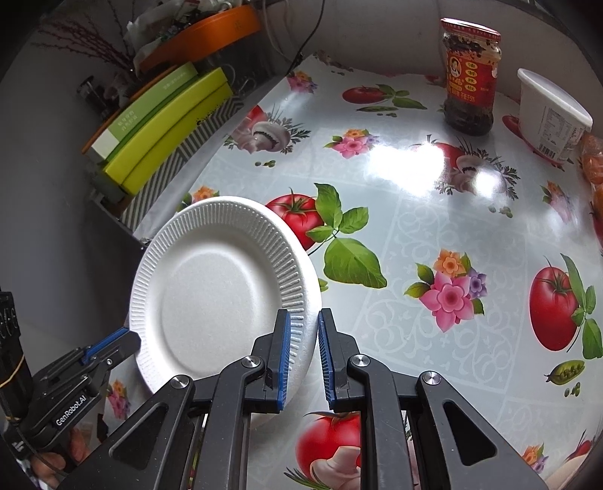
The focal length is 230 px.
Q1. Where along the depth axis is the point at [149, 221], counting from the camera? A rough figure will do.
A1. 12 inches.

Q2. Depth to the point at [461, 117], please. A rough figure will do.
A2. 7 inches.

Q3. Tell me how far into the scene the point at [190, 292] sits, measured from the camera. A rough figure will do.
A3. 7 inches.

